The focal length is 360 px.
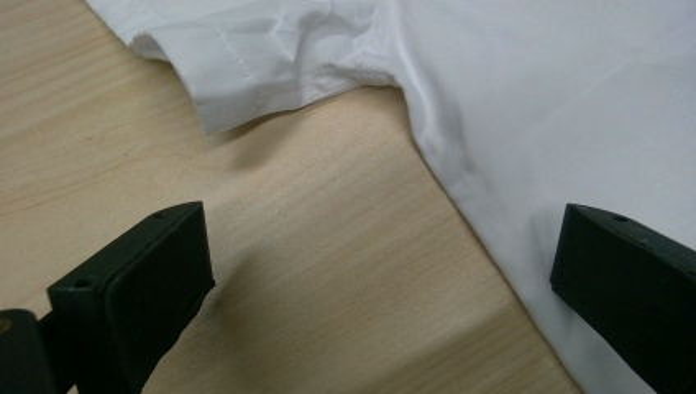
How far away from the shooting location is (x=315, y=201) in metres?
0.109

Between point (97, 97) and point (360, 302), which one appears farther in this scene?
point (97, 97)

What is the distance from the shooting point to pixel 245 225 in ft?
0.354

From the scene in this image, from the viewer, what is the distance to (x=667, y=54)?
0.117 m

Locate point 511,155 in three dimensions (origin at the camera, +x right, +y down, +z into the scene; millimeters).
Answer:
(50, -13, 109)

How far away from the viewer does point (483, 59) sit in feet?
0.394

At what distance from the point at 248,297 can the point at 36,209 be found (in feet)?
0.253

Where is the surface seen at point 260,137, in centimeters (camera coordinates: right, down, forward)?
(-2.9, -2.0, 11.8)

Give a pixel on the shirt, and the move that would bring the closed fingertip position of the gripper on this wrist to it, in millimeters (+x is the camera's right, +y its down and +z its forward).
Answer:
[526,91], offset (48, -42, 2)

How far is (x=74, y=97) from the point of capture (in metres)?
0.128

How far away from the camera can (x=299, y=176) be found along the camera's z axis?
4.41 inches

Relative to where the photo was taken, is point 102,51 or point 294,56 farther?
point 102,51

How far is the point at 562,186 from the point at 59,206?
0.156 meters

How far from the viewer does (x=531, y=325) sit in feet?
0.309

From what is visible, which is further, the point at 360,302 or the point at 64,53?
the point at 64,53

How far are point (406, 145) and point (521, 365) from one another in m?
0.069

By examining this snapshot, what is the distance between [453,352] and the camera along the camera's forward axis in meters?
0.093

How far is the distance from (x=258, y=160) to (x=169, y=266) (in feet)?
0.169
